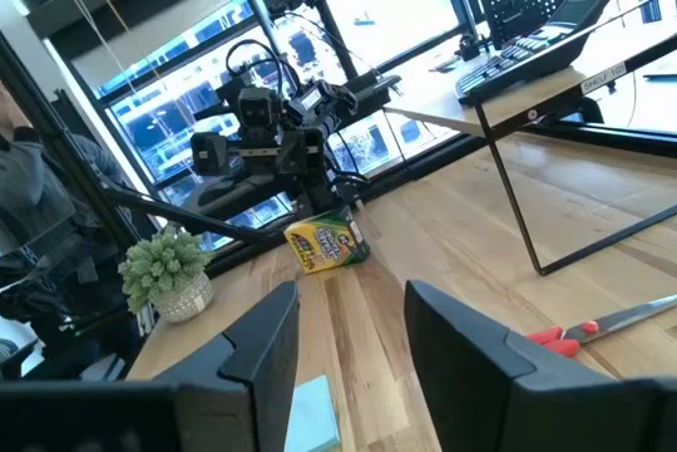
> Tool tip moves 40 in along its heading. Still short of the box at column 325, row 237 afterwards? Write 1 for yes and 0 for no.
0
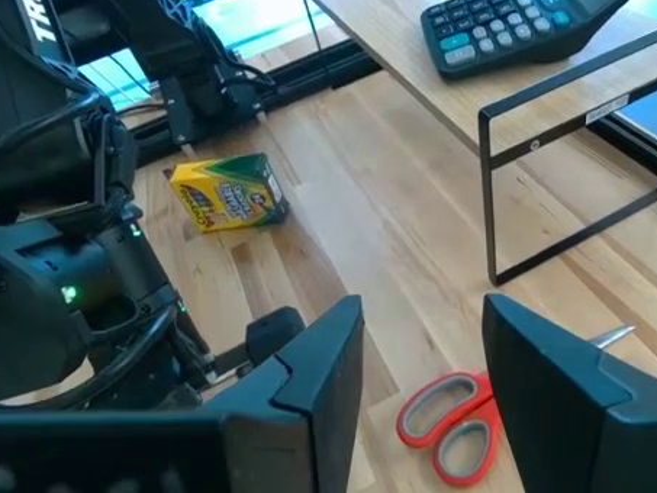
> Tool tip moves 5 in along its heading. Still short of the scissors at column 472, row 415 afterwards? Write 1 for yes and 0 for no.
1
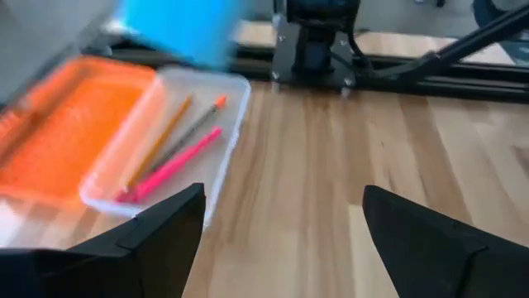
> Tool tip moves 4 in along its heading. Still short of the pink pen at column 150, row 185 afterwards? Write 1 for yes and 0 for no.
1
